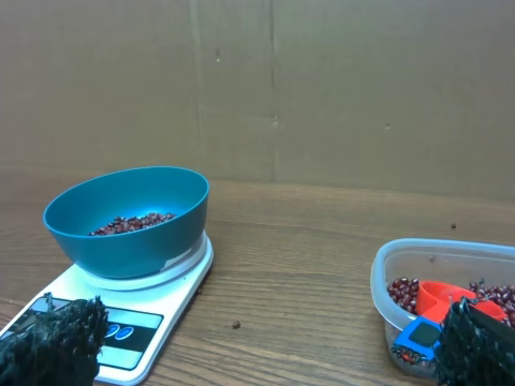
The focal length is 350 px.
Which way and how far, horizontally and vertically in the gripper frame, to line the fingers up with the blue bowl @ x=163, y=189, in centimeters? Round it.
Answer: 15 to the left; 11 down
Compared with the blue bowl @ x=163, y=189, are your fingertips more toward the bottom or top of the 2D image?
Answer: bottom
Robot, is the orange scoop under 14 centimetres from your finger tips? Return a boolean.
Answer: false
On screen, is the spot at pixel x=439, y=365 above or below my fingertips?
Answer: below
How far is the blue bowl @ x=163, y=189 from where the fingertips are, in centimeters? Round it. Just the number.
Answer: 39
